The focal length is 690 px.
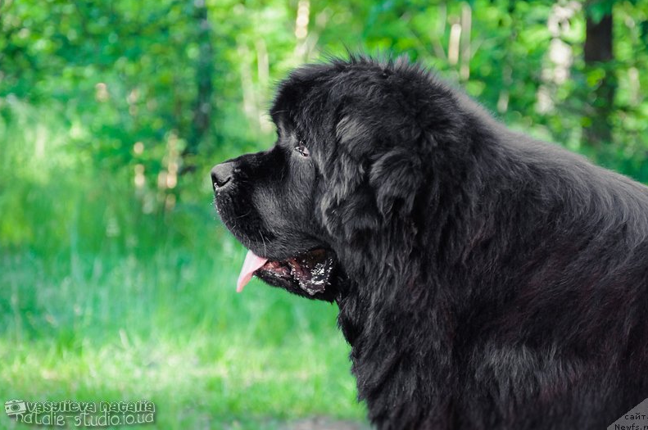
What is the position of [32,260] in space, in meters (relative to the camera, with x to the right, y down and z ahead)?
(-2.28, 0.35, 5.45)

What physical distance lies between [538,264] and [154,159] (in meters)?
4.88

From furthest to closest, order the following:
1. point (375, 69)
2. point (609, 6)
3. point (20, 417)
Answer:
1. point (609, 6)
2. point (20, 417)
3. point (375, 69)

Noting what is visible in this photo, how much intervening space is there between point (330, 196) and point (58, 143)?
517 centimetres

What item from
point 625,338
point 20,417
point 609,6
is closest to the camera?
point 625,338

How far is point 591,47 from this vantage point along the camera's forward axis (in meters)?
6.55

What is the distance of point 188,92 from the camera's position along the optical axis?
6.90 meters

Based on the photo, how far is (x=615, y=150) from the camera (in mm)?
5871

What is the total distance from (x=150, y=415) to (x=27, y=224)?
2.90 m

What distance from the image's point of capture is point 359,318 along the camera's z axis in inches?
99.6

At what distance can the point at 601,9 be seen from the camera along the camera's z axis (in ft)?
15.8

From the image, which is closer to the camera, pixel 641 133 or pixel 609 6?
pixel 609 6

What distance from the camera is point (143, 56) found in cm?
655

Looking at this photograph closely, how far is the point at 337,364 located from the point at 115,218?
8.40ft

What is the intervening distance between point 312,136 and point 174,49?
4546 mm

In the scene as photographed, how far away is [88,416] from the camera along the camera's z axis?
12.1ft

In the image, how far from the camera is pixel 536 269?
2243 millimetres

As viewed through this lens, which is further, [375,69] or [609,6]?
[609,6]

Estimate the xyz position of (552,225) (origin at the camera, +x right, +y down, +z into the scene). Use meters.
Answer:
(0.74, 0.03, 2.26)

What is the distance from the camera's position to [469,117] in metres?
2.41

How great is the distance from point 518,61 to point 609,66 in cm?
89

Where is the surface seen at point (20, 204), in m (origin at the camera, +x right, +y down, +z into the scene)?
(-2.63, -0.09, 6.04)

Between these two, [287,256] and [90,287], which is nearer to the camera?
[287,256]
